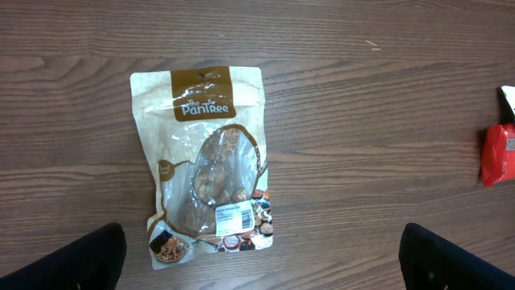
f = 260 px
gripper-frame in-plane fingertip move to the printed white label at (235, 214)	2.8 cm to the left, then 13.9 cm down
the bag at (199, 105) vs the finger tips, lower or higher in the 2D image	higher
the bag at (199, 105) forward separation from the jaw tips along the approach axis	21.5 cm
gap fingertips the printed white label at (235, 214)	22.5 cm
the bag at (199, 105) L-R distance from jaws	6.7 cm to the left
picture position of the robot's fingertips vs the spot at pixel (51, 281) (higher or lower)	higher
